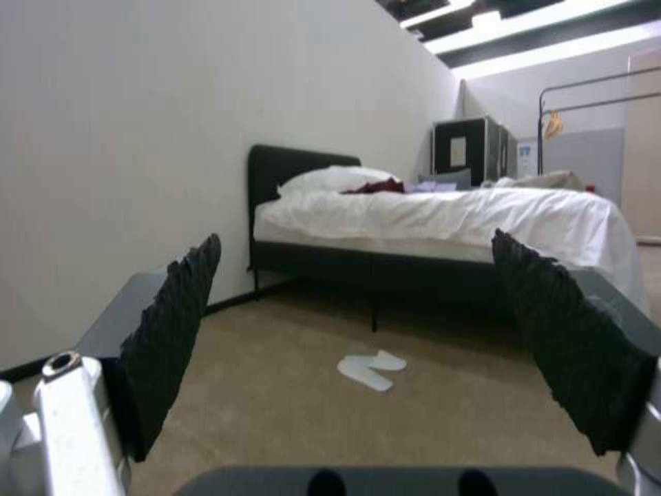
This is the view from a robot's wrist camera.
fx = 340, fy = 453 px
- how far away is pixel x=430, y=61 from pixel x=402, y=416
(Unit: m)
- 4.68 meters.
- How far is it from pixel x=412, y=96 over to pixel x=235, y=94? (Unit: m)
- 2.93 meters.
- Next, the distance between pixel x=80, y=44 and pixel x=443, y=90. (Unit: m)
- 5.02 meters.
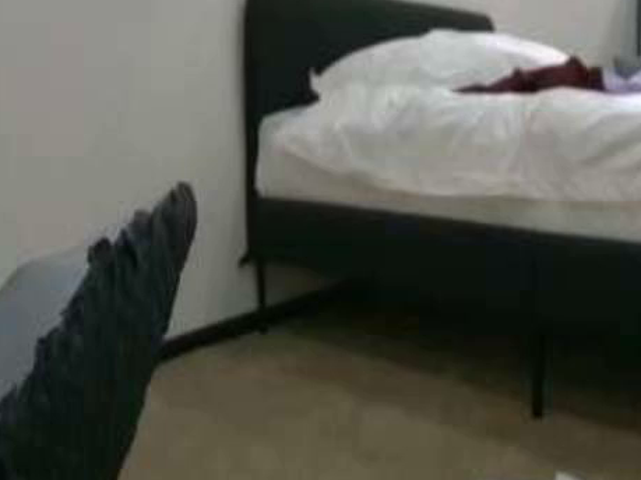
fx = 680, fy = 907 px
- how far away is pixel x=435, y=229 from pixel x=539, y=317
(Unit: m)
- 0.31 meters.
- How far is it from pixel x=267, y=430 over to pixel x=172, y=101? (Unit: m)
- 0.79 meters.
- Next, the distance between pixel x=608, y=31 and pixel x=612, y=159. (Unit: m)
- 3.28 meters.
